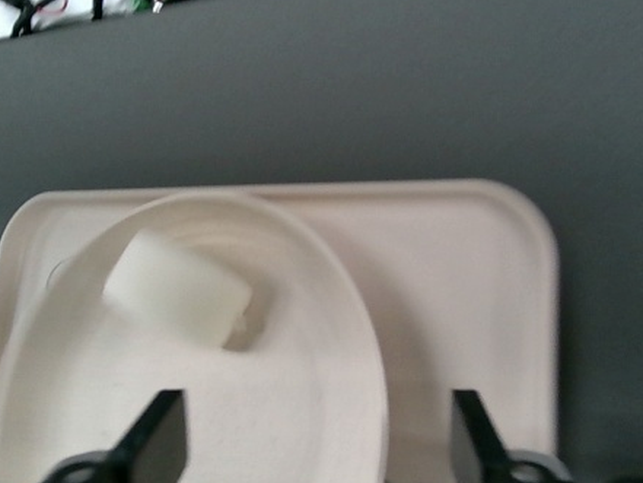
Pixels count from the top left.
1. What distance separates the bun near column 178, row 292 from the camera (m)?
~0.284 meters.
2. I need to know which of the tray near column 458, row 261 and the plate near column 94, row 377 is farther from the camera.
The plate.
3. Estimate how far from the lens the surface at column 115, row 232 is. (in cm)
~30.6 centimeters.
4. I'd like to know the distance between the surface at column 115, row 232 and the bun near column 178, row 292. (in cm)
~5.4 centimeters.
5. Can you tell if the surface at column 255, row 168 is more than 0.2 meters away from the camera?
Yep.
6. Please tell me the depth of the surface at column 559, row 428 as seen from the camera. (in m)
~0.218 meters.
